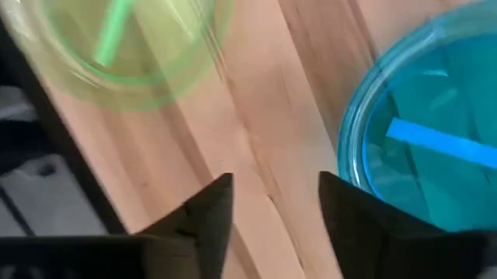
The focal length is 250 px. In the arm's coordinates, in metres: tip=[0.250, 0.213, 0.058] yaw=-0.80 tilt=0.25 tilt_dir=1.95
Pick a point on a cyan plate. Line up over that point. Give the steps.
Cyan plate: at (435, 131)
Going straight down, the gripper lands at: (290, 143)
Error right in the picture ≈ 0.087 m
Error up in the picture ≈ 0.012 m
Picture right, in the arm's axes = (cos(yaw), sin(yaw)) = (cos(-0.80), sin(-0.80)) = (0.697, -0.717)
Picture up, in the arm's axes = (-sin(yaw), cos(yaw)) = (0.717, 0.697)
Move = error right × picture right + error up × picture up = 0.087 × (0.697, -0.717) + 0.012 × (0.717, 0.697) = (0.069, -0.054) m
Target = tip + move = (0.250, 0.213) + (0.069, -0.054) = (0.319, 0.159) m
Length of the move = √(0.069² + (-0.054)²) = 0.088 m
Lined up to begin with (within 0.02 m)? 0.088 ≥ 0.02, so no
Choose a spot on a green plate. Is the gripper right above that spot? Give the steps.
Green plate: at (124, 47)
Going straight down, the gripper lands at: (290, 143)
Error right in the picture ≈ -0.114 m
Error up in the picture ≈ 0.062 m
Picture right, in the arm's axes = (cos(yaw), sin(yaw)) = (cos(-0.80), sin(-0.80)) = (0.697, -0.717)
Picture up, in the arm's axes = (-sin(yaw), cos(yaw)) = (0.717, 0.697)
Move = error right × picture right + error up × picture up = -0.114 × (0.697, -0.717) + 0.062 × (0.717, 0.697) = (-0.035, 0.125) m
Target = tip + move = (0.250, 0.213) + (-0.035, 0.125) = (0.215, 0.338) m
Length of the move = √((-0.035)² + 0.125²) = 0.130 m
Lined up (within 0.02 m)? 0.130 ≥ 0.02, so no
